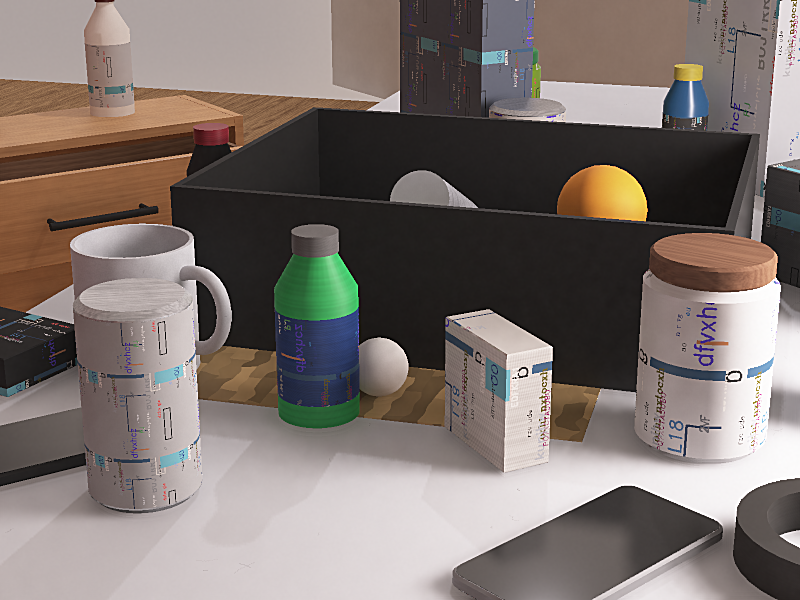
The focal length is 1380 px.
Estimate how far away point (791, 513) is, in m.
0.76
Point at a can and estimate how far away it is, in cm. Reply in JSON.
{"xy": [138, 393], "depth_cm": 75.6}
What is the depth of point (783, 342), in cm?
103.7
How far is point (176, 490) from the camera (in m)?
0.79
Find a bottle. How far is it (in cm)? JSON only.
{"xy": [317, 333], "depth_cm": 86.8}
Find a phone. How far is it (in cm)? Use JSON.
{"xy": [591, 550], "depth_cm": 72.7}
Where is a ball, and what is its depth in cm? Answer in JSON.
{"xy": [381, 367], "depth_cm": 91.6}
